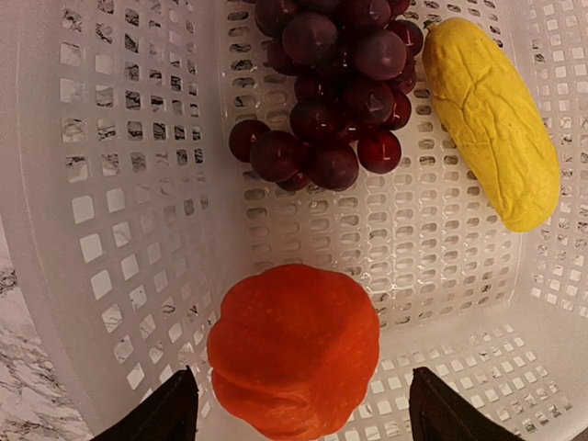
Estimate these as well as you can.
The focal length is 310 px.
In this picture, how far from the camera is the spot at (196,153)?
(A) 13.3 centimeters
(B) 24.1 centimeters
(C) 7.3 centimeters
A
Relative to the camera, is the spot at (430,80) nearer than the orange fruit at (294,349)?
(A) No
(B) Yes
A
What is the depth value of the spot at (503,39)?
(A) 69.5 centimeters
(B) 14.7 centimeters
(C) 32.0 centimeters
B
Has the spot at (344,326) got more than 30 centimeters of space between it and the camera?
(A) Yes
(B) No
B
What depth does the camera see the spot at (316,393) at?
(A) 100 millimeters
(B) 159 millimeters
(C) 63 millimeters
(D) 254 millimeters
A
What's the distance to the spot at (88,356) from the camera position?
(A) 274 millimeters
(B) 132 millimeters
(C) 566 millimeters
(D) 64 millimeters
D
